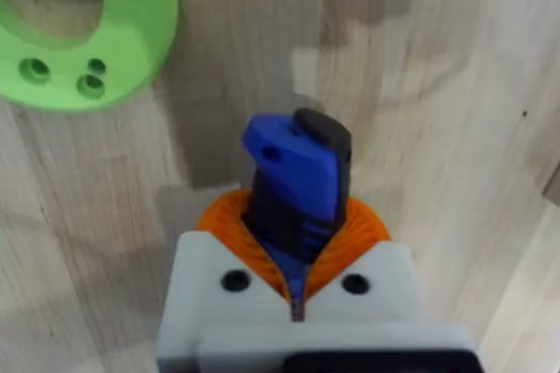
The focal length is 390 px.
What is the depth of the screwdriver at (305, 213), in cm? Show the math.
Real size ≈ 4.5 cm
Edge pixels: (245, 213), (344, 213)
Size in pixels = 344 - 245 = 99 px
Distance = focal length * real size / size in pixels = 390 * 4.5 / 99 = 17.7 cm
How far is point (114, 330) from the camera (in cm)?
24.9
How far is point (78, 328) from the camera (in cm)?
24.1
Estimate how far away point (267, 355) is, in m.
0.11
